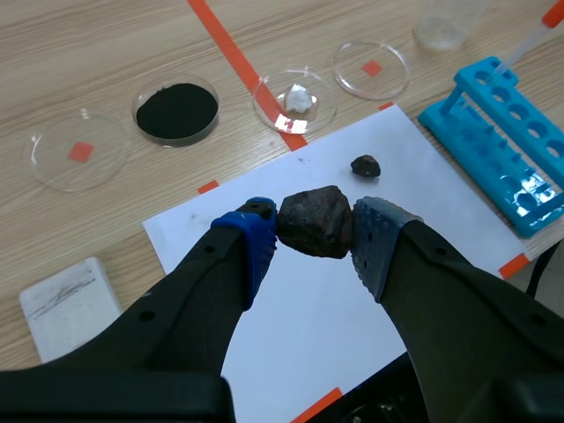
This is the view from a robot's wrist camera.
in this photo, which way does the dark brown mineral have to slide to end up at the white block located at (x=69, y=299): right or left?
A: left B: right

A: left

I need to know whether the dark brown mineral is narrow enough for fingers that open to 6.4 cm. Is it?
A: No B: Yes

B: Yes

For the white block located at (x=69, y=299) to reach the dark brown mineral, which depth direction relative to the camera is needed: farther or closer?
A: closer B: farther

A: closer

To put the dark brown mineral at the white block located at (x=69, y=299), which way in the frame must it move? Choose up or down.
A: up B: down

B: down

